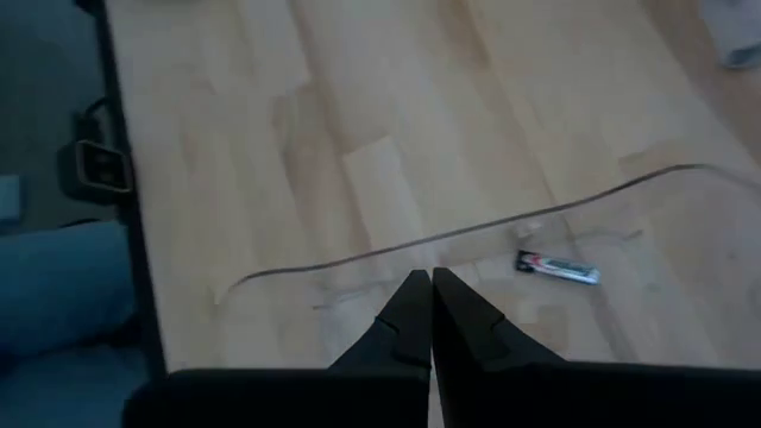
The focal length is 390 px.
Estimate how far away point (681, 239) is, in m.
0.239
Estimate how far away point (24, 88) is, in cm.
164.6
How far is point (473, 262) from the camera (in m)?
0.268
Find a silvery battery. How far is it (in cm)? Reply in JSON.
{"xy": [557, 268], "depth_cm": 24.2}
